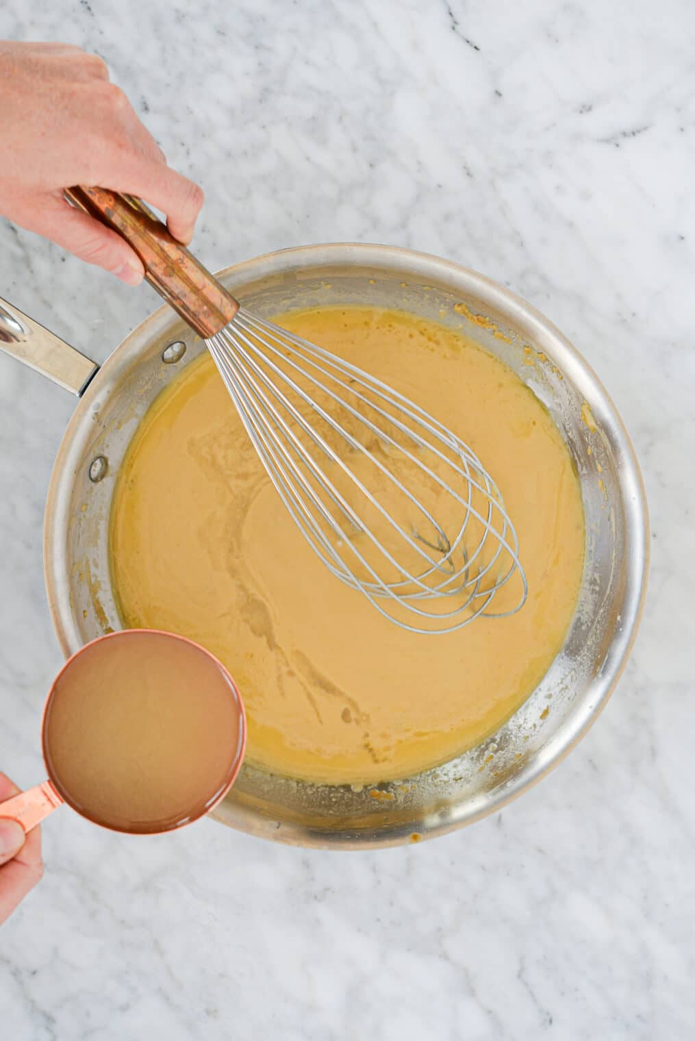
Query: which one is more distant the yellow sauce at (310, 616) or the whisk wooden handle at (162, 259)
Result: yellow sauce
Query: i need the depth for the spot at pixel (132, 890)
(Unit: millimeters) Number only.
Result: 562
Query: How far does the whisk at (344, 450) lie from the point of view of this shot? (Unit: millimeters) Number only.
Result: 546
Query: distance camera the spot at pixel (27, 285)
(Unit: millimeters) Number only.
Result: 559
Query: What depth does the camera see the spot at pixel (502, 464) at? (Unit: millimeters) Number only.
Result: 544
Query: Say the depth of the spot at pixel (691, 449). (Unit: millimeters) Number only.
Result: 569
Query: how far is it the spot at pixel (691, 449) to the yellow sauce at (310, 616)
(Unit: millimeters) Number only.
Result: 202
